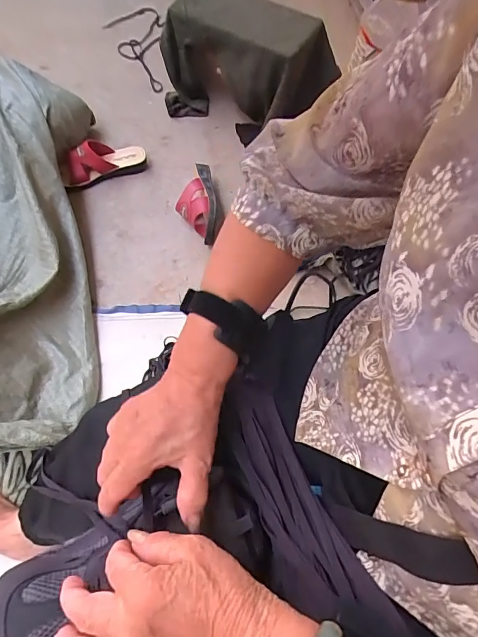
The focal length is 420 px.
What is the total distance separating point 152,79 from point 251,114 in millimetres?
440

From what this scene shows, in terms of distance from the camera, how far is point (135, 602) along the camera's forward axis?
0.24m

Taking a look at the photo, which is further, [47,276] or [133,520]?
[47,276]

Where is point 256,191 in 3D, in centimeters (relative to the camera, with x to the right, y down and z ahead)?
(1.3, -9.4, 30.9)

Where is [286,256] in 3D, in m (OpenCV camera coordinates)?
(0.038, -0.049, 0.329)

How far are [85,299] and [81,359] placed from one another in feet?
0.43

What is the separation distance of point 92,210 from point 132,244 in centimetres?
14.3

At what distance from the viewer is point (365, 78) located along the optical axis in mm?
263

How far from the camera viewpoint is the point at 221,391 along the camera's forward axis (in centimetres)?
32.4

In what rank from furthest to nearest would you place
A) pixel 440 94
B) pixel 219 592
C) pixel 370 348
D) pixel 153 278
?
1. pixel 153 278
2. pixel 370 348
3. pixel 219 592
4. pixel 440 94

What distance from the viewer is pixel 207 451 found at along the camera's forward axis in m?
0.31

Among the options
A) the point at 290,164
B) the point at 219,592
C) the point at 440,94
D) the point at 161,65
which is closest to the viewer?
the point at 440,94

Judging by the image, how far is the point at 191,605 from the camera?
24.4cm

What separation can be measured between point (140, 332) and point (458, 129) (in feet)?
2.45

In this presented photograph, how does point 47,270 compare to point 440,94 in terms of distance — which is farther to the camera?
point 47,270

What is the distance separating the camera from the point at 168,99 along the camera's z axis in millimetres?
1295

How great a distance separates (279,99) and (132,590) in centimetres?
102.2

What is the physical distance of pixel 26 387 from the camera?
0.74m

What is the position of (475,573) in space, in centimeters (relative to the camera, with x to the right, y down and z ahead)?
(14.7, 15.8, 25.8)

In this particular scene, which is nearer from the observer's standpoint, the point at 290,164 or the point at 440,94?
the point at 440,94

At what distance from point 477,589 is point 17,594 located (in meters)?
0.32

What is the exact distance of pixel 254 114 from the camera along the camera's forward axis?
1.22 meters

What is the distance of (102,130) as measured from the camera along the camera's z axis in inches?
47.22
